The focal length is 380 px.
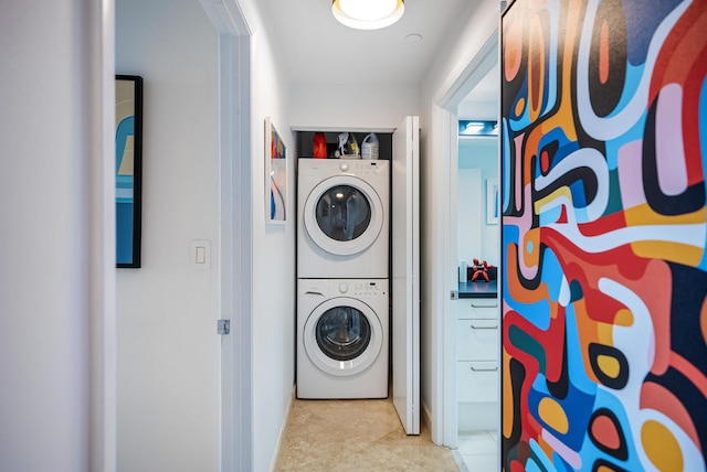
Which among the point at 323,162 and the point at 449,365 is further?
the point at 323,162

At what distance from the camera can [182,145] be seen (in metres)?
1.68

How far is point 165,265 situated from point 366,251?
1566mm

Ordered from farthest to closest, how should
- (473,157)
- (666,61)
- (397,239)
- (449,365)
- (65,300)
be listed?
(473,157), (397,239), (449,365), (666,61), (65,300)

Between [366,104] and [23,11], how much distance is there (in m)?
2.62

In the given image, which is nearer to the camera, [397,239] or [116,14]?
[116,14]

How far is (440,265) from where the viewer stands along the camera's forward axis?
2.28 m

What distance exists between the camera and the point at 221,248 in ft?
4.74

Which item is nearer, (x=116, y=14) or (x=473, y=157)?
(x=116, y=14)

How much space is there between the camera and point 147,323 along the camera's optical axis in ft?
5.58

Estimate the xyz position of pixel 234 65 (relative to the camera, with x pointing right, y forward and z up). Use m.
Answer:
(-0.44, 1.42, 0.64)

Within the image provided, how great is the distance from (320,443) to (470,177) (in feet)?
7.72

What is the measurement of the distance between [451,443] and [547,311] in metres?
1.67

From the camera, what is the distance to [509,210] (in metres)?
1.24

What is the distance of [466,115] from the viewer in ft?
10.3

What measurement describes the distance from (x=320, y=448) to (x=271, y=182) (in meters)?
1.63

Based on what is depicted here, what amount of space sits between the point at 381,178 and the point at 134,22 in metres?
1.79

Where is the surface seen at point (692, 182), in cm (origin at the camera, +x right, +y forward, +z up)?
(54, 60, 9)

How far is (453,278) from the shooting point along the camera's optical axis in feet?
7.61

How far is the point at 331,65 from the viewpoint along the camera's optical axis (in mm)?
2562

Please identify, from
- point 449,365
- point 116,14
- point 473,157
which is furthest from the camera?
point 473,157

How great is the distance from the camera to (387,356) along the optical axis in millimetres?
2973

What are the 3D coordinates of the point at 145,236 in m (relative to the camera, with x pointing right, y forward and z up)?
(-0.92, 1.68, 0.00)
